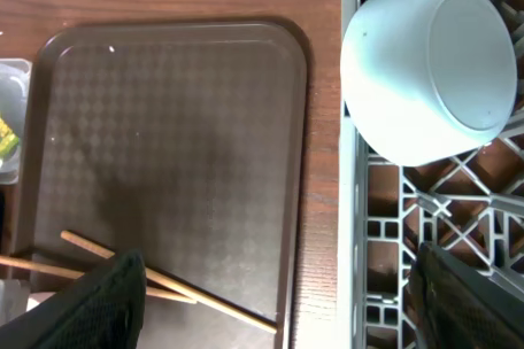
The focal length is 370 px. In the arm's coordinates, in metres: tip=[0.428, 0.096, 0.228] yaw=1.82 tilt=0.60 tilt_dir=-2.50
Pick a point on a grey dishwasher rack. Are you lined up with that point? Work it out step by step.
Grey dishwasher rack: at (506, 235)
Where the gripper would land, going straight down: (342, 212)
Error right in the picture ≈ 0.120 m
Error up in the picture ≈ -0.013 m
Picture right, in the arm's axes = (cos(yaw), sin(yaw)) = (cos(1.82), sin(1.82)) = (-0.247, 0.969)
Picture up, in the arm's axes = (-sin(yaw), cos(yaw)) = (-0.969, -0.247)
Move = error right · picture right + error up · picture up = 0.120 · (-0.247, 0.969) + (-0.013) · (-0.969, -0.247) = (-0.017, 0.119) m
Goal = tip + move = (0.428, 0.096) + (-0.017, 0.119) = (0.411, 0.215) m
Length of the move = √((-0.017)² + 0.119²) = 0.120 m
Lined up (within 0.02 m)? 0.120 ≥ 0.02, so no
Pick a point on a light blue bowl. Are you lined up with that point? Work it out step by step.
Light blue bowl: at (431, 67)
Where the gripper would land, going straight down: (342, 212)
Error right in the picture ≈ 0.057 m
Error up in the picture ≈ 0.087 m
Picture right, in the arm's axes = (cos(yaw), sin(yaw)) = (cos(1.82), sin(1.82)) = (-0.247, 0.969)
Picture up, in the arm's axes = (-sin(yaw), cos(yaw)) = (-0.969, -0.247)
Move = error right · picture right + error up · picture up = 0.057 · (-0.247, 0.969) + 0.087 · (-0.969, -0.247) = (-0.098, 0.034) m
Goal = tip + move = (0.428, 0.096) + (-0.098, 0.034) = (0.330, 0.130) m
Length of the move = √((-0.098)² + 0.034²) = 0.104 m
Lined up (within 0.02 m)? 0.104 ≥ 0.02, so no
